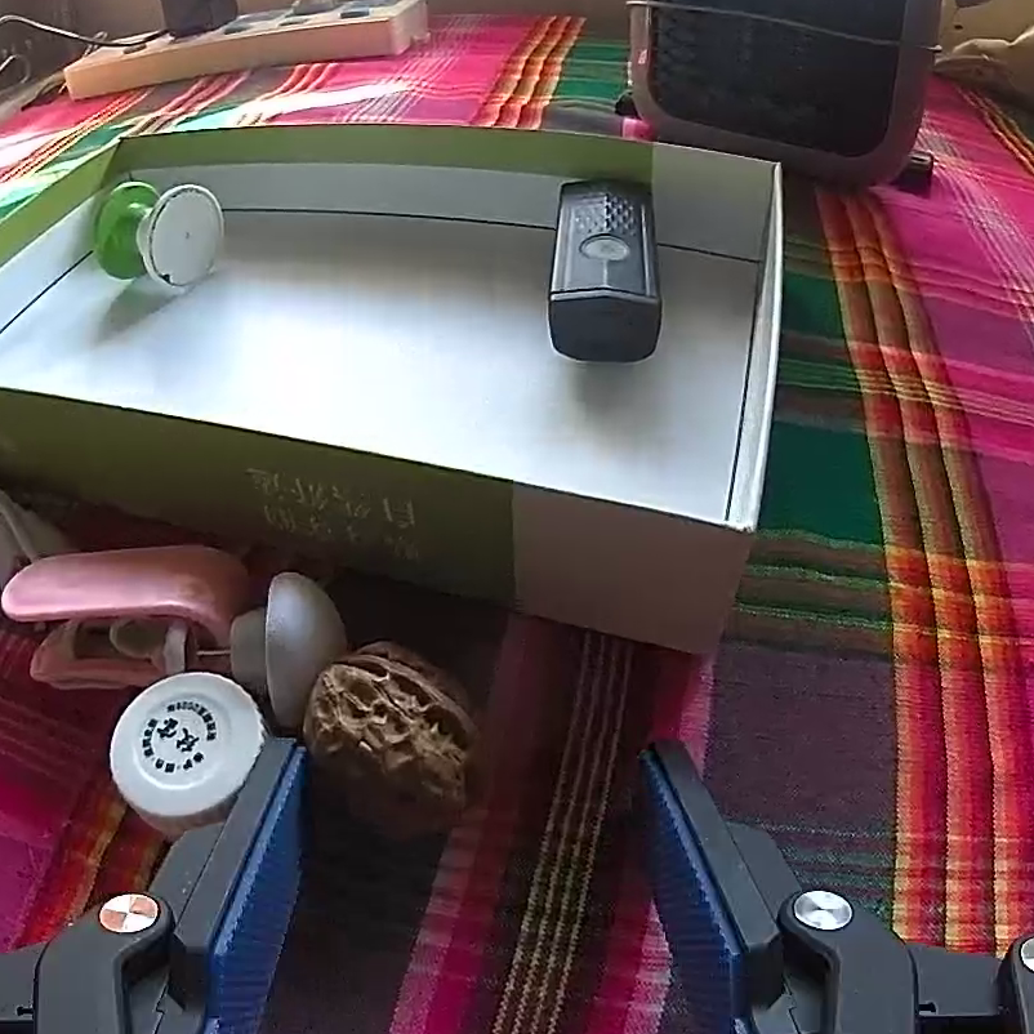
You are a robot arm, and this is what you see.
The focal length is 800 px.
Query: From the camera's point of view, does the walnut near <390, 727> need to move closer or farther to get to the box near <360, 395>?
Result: Farther
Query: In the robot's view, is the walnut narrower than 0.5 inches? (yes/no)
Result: No
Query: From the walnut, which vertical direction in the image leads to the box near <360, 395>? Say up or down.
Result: Up
